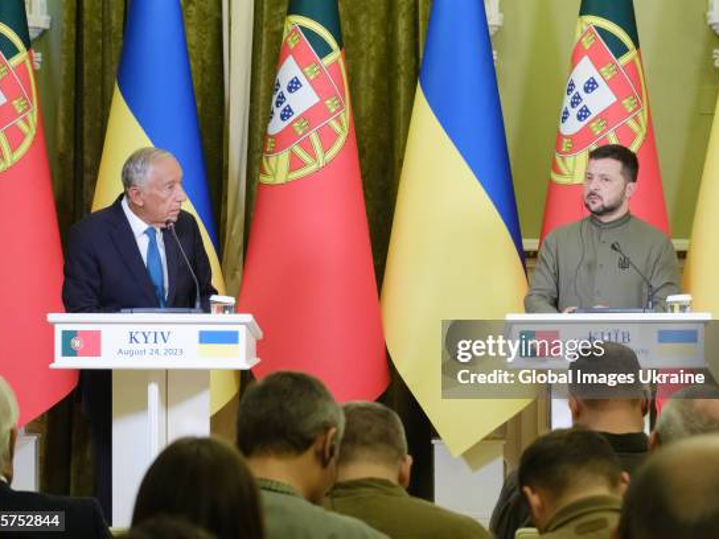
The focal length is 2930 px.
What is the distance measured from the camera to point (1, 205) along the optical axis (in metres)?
12.5

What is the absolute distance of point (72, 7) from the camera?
14028mm

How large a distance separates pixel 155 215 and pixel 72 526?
479 cm

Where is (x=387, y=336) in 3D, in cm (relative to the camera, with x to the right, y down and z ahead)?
(12, 29, 1276)

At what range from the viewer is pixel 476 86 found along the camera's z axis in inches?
509

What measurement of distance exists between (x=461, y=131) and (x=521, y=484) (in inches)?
282

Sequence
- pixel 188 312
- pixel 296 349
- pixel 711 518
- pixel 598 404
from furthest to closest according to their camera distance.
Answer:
pixel 296 349 > pixel 188 312 > pixel 598 404 > pixel 711 518

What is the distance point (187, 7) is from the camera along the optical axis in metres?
14.2

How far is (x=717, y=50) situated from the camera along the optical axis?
14190mm

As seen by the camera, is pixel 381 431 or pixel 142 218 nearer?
pixel 381 431

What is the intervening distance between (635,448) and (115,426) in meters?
3.05

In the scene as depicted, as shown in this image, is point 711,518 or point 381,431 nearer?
point 711,518

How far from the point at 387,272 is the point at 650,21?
2332 millimetres

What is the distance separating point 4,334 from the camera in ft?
40.4

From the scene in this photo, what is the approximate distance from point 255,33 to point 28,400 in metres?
2.65

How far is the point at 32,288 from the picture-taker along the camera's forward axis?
1250 cm

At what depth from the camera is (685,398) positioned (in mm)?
6841

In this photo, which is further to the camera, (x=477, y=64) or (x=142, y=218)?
(x=477, y=64)

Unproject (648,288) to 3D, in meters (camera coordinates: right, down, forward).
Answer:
(1.12, 0.07, 11.37)

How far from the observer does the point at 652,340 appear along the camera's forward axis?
392 inches

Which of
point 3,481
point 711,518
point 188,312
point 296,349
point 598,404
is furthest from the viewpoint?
point 296,349

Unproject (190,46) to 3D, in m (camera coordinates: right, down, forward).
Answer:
(-0.81, -1.08, 14.13)

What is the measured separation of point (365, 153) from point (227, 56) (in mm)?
837
